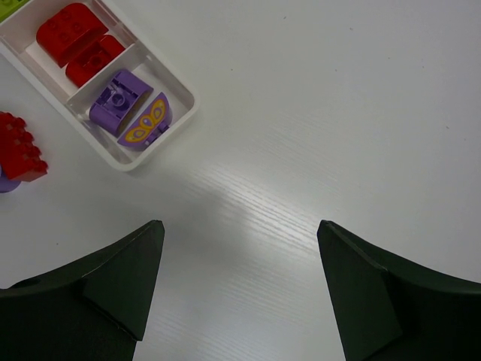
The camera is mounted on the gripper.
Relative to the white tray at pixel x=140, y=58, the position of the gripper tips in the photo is lower.
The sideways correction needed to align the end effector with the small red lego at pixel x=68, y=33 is 166 mm left.
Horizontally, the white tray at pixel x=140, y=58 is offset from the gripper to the left.
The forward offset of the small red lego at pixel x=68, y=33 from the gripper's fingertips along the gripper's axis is 213 mm.
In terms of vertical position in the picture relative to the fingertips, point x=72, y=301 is further down.
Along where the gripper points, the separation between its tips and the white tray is 210 mm.
